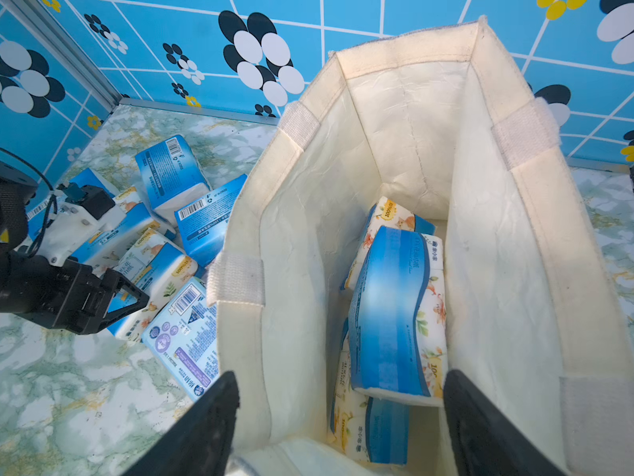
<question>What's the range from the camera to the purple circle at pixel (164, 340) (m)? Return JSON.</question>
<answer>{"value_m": 0.35}</answer>
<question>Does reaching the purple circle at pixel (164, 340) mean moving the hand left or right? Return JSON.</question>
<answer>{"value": "left"}</answer>
